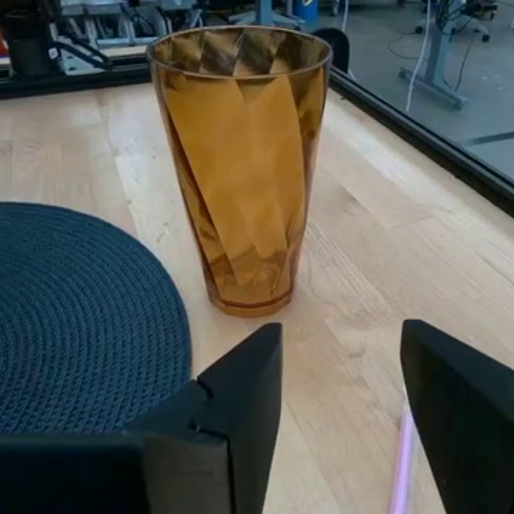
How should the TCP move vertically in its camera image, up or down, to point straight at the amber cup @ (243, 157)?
In the gripper's camera frame, the direction toward the amber cup @ (243, 157) is up.
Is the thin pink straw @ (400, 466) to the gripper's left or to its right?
To center on the thin pink straw @ (400, 466), the arm must translate right.
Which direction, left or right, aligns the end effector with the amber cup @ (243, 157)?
Compared with the jaws, the amber cup @ (243, 157) is off to the left.
